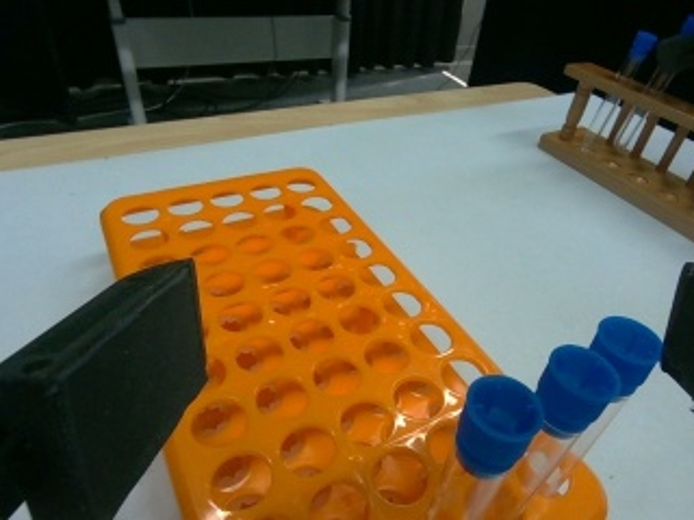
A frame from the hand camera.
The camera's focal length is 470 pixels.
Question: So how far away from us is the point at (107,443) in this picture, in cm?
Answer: 6.4 centimetres

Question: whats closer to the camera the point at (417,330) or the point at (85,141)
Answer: the point at (417,330)

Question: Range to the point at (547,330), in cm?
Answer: 27.4 centimetres

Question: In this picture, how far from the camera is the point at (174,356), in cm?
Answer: 7.9 centimetres

